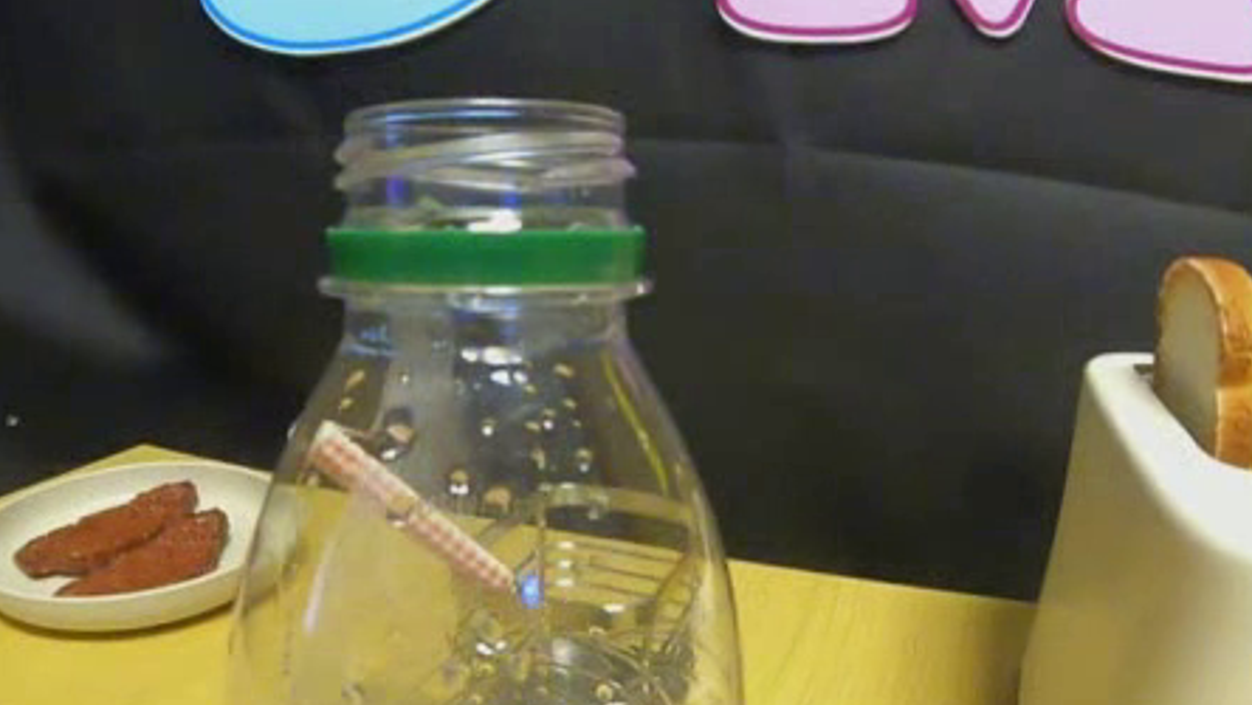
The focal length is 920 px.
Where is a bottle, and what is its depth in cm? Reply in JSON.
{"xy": [483, 641], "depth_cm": 8.8}
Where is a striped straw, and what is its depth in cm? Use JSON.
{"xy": [345, 458], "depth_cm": 9.3}
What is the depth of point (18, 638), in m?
0.451
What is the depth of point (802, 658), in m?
0.428
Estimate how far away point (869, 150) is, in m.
0.449
